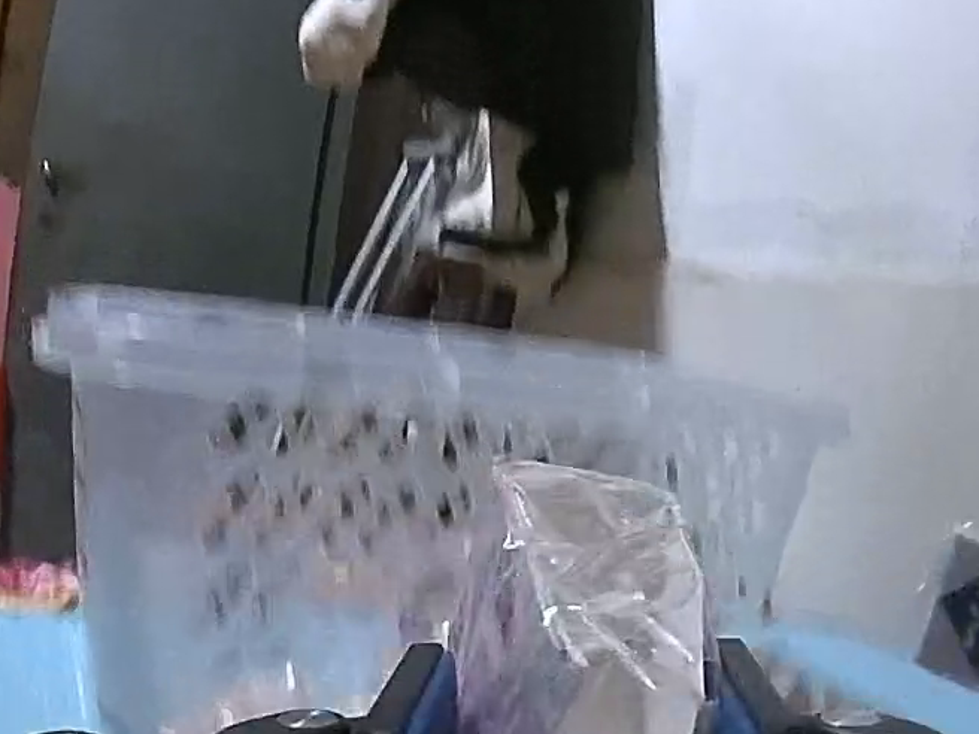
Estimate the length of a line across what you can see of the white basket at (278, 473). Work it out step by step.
Actual size: about 24.2 cm
Edges: (77, 530), (793, 402)
Size in pixels = sqrt((793 - 77)^2 + (530 - 402)^2) = 727 px
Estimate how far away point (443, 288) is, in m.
1.934
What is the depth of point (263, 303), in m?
2.830
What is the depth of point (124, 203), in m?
2.578
